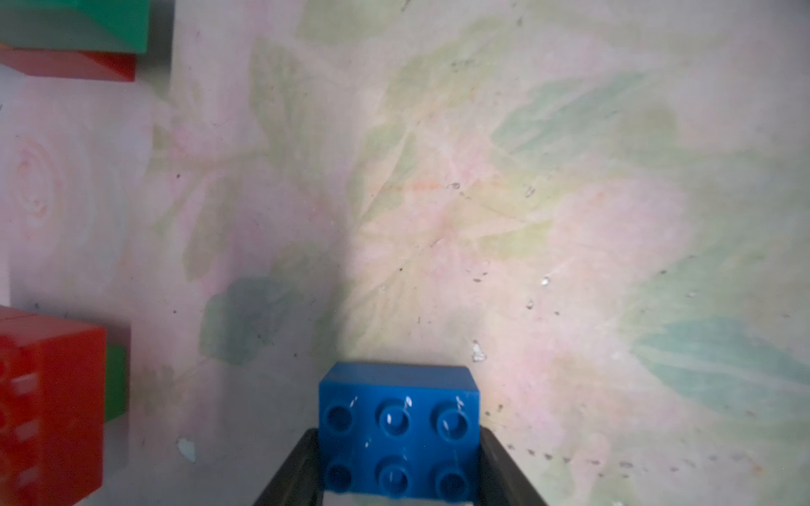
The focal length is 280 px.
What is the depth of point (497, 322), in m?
0.094
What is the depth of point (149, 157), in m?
0.116
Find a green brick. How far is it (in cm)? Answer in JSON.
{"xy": [116, 352], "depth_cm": 12.4}
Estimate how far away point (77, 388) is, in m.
0.100
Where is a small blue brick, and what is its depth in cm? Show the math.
Position in the image: (398, 429)
Edges: (319, 429), (479, 435)
Size in pixels = √((479 − 319)² + (435 − 429)²) = 160 px
True size ≈ 4.5 cm
Distance from the camera = focal length × true size / size in pixels = 280 × 4.5 / 160 = 7.9 cm
